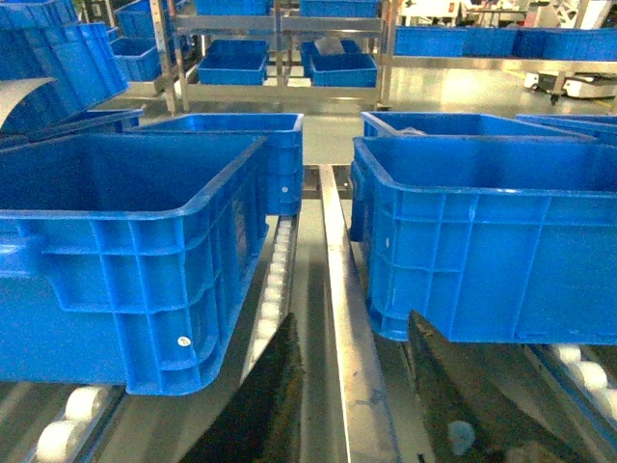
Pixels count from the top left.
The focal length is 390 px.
(1) Should the TCP slide left or right to align with the white roll at (590, 375)?
Solution: right
(2) Is the white roll at (590, 375) still farther away than 8 cm along the line the tool tip is pointing? (Y/N)
Solution: Y
(3) What vertical jog, in the gripper frame, puts the fingertips in line with the white roll at (590, 375)?
Solution: down: 22.6 cm
